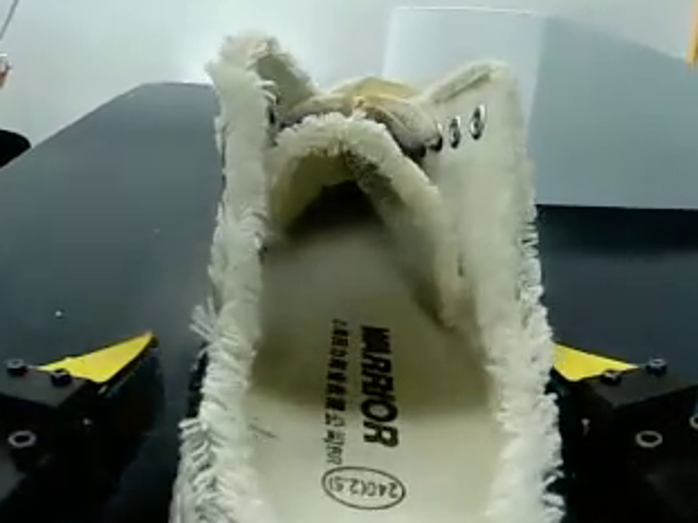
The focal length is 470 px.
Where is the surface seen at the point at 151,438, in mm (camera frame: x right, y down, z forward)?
(-53, 51, 116)

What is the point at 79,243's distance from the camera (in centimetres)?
20.0

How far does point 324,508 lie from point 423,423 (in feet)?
0.113

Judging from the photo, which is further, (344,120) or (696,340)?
(696,340)

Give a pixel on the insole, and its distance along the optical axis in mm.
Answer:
(362, 432), 106 mm

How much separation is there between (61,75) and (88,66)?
118 millimetres

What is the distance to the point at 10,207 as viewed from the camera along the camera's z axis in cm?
21.7

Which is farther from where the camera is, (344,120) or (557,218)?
(557,218)

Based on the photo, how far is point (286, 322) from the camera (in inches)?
5.34

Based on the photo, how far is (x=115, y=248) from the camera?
0.669 ft

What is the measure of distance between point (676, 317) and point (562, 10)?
1.495 m

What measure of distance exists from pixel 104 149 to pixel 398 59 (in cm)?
38.7

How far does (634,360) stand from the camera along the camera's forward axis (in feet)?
0.579

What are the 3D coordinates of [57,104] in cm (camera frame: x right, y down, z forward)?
(-104.3, -51.7, 137.9)

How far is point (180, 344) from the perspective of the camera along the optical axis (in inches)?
6.15

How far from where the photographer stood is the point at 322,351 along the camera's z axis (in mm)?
128

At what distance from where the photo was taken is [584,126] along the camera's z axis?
1.033 ft

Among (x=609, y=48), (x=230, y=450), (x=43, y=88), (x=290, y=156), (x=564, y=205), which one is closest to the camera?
(x=230, y=450)
